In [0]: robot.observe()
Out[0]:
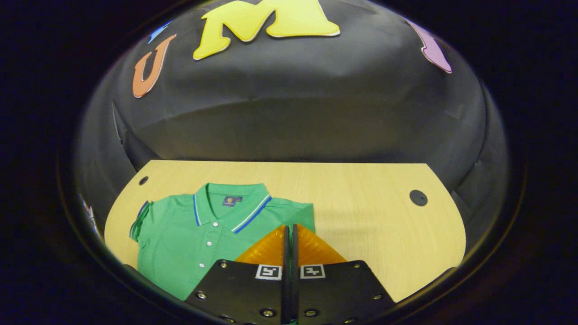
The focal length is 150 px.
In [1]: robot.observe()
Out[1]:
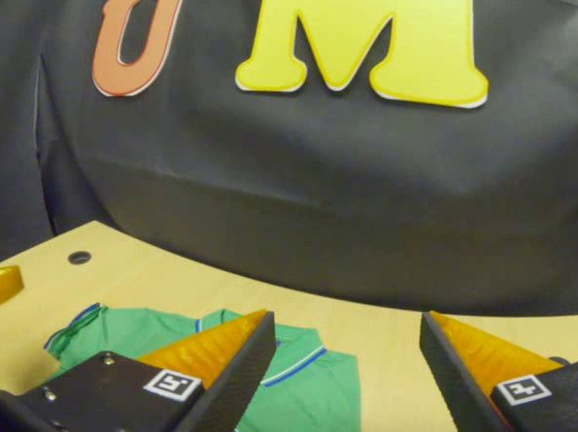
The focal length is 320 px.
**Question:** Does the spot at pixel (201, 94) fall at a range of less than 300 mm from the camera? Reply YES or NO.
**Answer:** NO.

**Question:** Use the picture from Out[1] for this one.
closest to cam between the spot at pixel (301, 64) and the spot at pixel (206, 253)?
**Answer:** The spot at pixel (301, 64).

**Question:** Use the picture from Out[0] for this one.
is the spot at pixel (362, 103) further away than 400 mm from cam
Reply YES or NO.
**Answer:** NO.

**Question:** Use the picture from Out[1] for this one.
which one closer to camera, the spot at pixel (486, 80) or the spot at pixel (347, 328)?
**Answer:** The spot at pixel (486, 80).

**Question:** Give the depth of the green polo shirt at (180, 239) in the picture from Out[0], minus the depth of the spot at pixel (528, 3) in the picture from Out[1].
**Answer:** -46 mm.

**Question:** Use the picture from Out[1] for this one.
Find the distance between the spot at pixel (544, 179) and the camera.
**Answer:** 296 mm.

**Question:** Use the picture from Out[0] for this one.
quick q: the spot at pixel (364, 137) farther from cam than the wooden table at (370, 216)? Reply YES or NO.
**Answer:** YES.

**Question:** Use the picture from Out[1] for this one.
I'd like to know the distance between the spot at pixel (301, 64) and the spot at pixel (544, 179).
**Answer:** 372 mm.

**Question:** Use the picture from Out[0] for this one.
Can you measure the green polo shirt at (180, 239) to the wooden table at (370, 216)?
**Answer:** 349 mm.

